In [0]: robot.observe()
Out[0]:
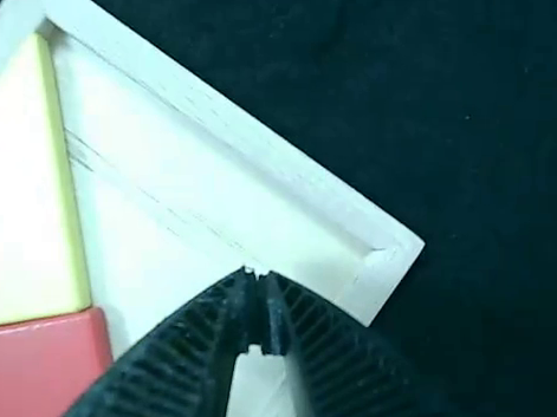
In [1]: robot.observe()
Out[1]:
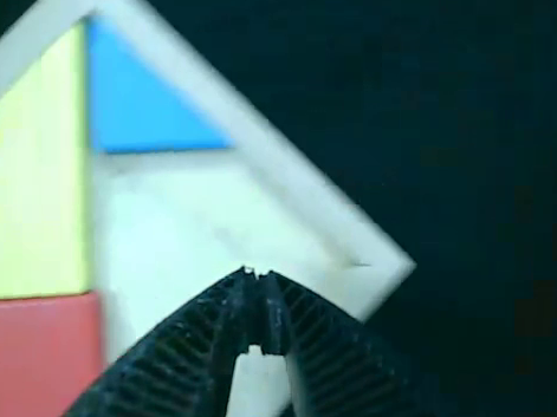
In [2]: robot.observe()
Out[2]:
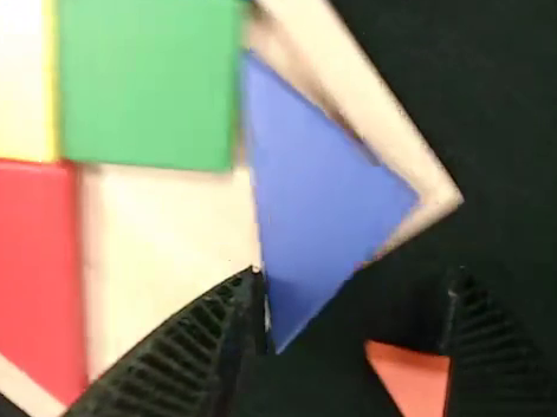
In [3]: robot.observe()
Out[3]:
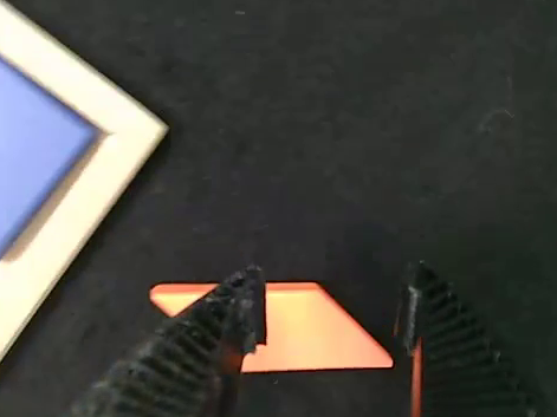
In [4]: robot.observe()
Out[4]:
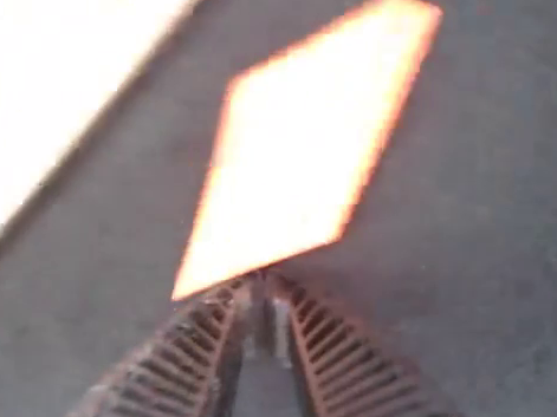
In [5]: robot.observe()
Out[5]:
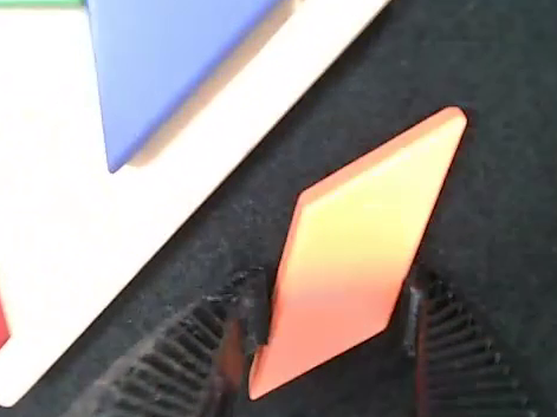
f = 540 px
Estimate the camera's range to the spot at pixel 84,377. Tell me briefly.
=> The spot at pixel 84,377 sits about 12.7 centimeters away.
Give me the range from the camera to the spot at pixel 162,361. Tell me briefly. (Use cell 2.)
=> It's about 9.7 centimeters away.
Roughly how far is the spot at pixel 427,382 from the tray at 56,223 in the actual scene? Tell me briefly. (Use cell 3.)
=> It's about 10.9 centimeters.
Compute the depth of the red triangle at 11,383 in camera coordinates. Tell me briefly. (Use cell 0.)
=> It's 13.6 centimeters away.
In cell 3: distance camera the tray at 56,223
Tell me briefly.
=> Approximately 15.1 centimeters.
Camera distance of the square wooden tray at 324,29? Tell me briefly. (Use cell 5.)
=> Somewhere near 9.5 centimeters.
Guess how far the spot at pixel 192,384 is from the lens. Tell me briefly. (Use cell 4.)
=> Maybe 9.1 centimeters.
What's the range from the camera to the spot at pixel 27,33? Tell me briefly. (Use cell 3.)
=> Estimated at 13.9 centimeters.
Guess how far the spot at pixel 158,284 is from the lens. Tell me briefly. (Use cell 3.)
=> About 15.9 centimeters.
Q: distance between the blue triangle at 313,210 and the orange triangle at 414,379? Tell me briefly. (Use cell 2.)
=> The distance is about 5.7 centimeters.
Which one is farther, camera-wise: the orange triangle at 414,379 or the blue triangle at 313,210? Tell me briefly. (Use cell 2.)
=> It's the orange triangle.
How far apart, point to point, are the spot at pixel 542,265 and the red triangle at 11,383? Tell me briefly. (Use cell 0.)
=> Somewhere around 14.1 centimeters.
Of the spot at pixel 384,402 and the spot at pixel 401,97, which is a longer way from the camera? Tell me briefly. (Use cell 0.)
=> I think the spot at pixel 401,97.
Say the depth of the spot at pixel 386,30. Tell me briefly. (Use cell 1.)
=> 15.4 centimeters, roughly.
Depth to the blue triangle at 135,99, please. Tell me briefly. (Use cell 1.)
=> Roughly 14.7 centimeters from the viewpoint.
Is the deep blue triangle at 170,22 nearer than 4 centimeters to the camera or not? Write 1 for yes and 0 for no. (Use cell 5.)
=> 0
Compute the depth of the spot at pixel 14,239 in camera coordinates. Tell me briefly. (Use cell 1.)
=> Somewhere near 14.4 centimeters.
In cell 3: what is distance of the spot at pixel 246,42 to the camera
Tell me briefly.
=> It's about 14.7 centimeters away.
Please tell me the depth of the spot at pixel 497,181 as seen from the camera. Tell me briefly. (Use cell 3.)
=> It's 16.0 centimeters away.
